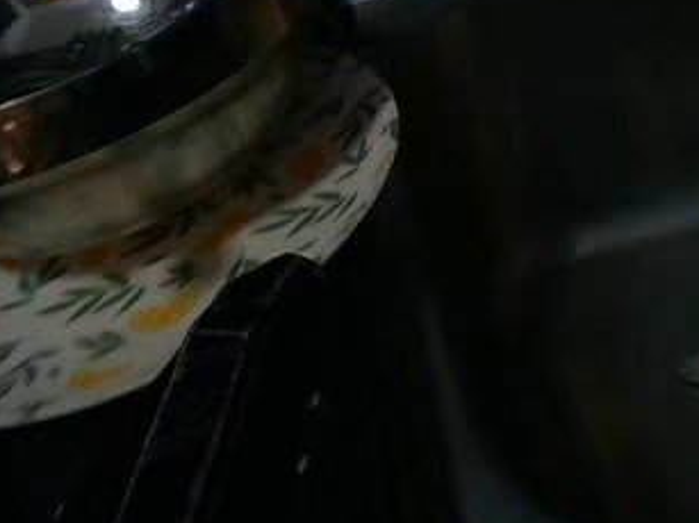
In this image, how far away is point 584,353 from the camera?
1.582 feet

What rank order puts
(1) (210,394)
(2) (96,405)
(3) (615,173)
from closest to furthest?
(1) (210,394), (2) (96,405), (3) (615,173)

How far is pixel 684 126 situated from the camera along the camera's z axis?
506 millimetres

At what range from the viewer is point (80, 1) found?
1.051 ft

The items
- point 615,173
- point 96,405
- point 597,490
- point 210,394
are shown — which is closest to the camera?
point 210,394

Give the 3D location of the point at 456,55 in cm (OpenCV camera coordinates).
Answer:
(5.2, -10.1, 44.4)

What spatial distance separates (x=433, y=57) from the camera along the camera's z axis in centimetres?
43.7

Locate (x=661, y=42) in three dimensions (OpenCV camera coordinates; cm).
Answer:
(16.7, -11.9, 47.5)

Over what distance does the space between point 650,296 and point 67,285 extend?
0.33m

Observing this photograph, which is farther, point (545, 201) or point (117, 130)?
point (545, 201)

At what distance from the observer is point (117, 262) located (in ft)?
0.95

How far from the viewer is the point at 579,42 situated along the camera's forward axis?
46.7cm

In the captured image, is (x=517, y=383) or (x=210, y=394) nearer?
(x=210, y=394)

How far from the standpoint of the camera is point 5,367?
0.872 feet

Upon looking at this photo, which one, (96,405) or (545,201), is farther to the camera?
(545,201)

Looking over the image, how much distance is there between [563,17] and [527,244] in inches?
4.95

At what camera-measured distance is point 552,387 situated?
468 mm

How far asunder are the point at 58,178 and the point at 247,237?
0.177 feet

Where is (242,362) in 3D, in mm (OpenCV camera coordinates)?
(-10, 9, 86)

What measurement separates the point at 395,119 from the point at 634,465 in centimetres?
23.8

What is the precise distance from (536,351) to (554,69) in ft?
0.49

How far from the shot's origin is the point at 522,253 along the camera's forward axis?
0.50m

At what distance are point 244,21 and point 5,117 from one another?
0.07 m
